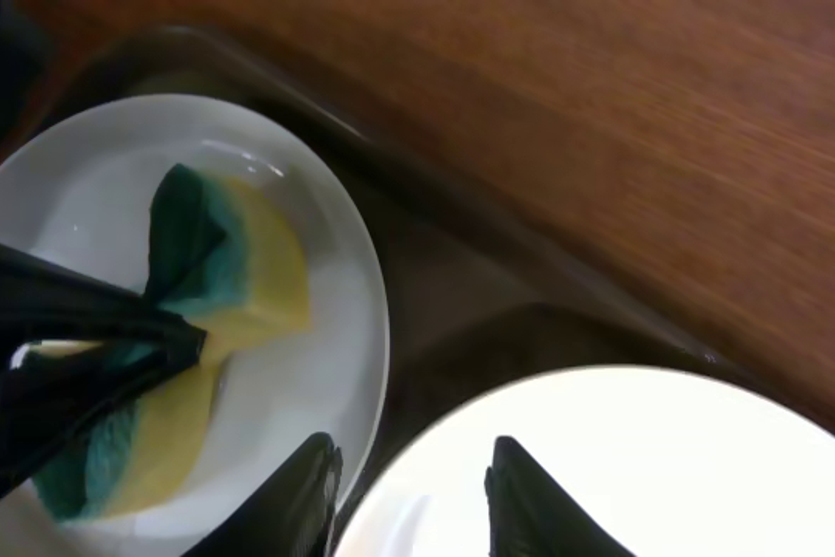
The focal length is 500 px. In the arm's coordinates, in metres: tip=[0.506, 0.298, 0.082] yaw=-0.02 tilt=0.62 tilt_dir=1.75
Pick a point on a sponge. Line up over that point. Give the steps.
Sponge: at (224, 252)
Spot straight below the gripper: (438, 424)
Offset right in the picture ≈ -0.068 m
Offset up in the picture ≈ 0.054 m
Picture right, in the arm's axes = (cos(yaw), sin(yaw)) = (cos(-0.02), sin(-0.02)) = (1.000, -0.020)
Picture up, in the arm's axes = (-sin(yaw), cos(yaw)) = (0.020, 1.000)
Move = offset right × picture right + offset up × picture up = -0.068 × (1.000, -0.020) + 0.054 × (0.020, 1.000) = (-0.067, 0.055) m
New position = tip + move = (0.506, 0.298) + (-0.067, 0.055) = (0.439, 0.353) m
Length of the move = √((-0.067)² + 0.055²) = 0.087 m
Already lined up (within 0.02 m)? 0.087 ≥ 0.02, so no
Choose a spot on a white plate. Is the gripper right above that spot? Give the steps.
White plate: at (61, 203)
Spot straight below the gripper: (438, 424)
Offset right in the picture ≈ -0.165 m
Offset up in the picture ≈ 0.087 m
Picture right, in the arm's axes = (cos(yaw), sin(yaw)) = (cos(-0.02), sin(-0.02)) = (1.000, -0.020)
Picture up, in the arm's axes = (-sin(yaw), cos(yaw)) = (0.020, 1.000)
Move = offset right × picture right + offset up × picture up = -0.165 × (1.000, -0.020) + 0.087 × (0.020, 1.000) = (-0.163, 0.090) m
New position = tip + move = (0.506, 0.298) + (-0.163, 0.090) = (0.343, 0.388) m
Length of the move = √((-0.163)² + 0.090²) = 0.186 m
Lined up (within 0.02 m)? 0.186 ≥ 0.02, so no
